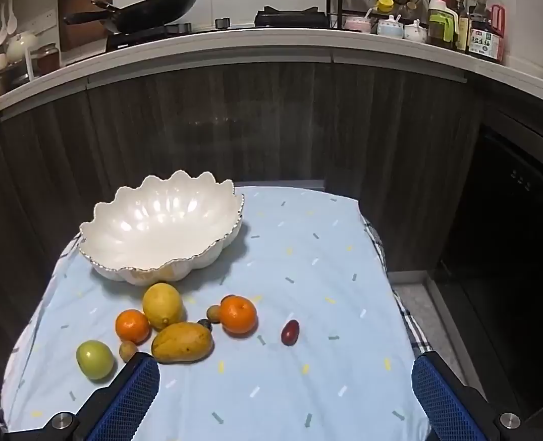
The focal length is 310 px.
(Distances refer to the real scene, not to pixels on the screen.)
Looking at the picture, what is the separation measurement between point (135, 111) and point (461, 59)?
0.79 m

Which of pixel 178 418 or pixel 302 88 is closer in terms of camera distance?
pixel 178 418

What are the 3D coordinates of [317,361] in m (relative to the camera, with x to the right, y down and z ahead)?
(0.052, 0.159, 0.324)

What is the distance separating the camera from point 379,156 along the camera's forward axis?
76.0 centimetres

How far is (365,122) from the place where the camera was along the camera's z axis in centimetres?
71.0

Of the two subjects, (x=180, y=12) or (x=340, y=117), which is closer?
(x=340, y=117)

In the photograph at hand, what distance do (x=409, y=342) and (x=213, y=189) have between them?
16.60 inches

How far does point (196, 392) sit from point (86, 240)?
0.31 m

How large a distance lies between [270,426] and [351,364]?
11.7 centimetres

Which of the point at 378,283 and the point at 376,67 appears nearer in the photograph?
the point at 378,283

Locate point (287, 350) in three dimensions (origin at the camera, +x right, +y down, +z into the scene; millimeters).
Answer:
(19, 151, 340)

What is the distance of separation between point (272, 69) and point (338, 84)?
15.3 centimetres

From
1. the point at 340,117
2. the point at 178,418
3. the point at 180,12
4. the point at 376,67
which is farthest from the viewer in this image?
the point at 180,12

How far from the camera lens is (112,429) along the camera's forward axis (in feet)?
0.21

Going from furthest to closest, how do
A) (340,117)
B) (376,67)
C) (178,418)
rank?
1. (340,117)
2. (376,67)
3. (178,418)

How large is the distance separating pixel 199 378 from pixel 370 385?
193 millimetres

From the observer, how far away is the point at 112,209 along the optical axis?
534mm

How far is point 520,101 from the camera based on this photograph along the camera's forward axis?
1.580ft

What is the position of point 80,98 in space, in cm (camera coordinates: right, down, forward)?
(-48.0, -32.6, 63.8)

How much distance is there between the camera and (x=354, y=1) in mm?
934

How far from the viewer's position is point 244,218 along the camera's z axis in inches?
22.67

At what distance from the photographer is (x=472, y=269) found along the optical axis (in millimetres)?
719

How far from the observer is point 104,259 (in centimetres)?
45.7
